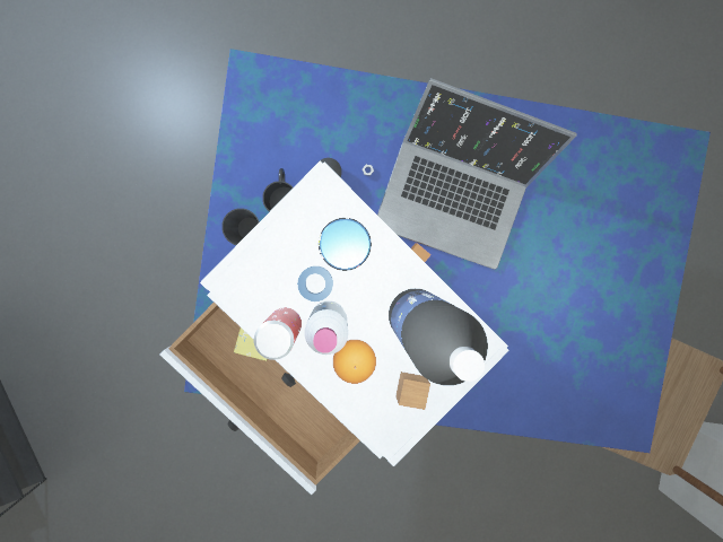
Measure the straight-line distance from the spot at (391, 348) to the block at (412, 391). Use millimeters. Leave out the unit. 77
What is the distance between the camera and the block at (412, 391)? Use millimeters. Leave out the unit. 708
Tell me the distance from the viewpoint to the cup at (238, 225). Use millimeters. Leave out the unit. 1173
Could you estimate how far the spot at (87, 466) is from the camera? Use millimeters. Leave out the unit. 1946
Is the spot at (552, 253) located more distant from the camera compared to the bottle at (327, 328)? Write 1 for yes and 0 for no. 1
Measure the spot at (552, 253) to the cup at (238, 225), straight line. Use millimeters. Leave out the unit. 831
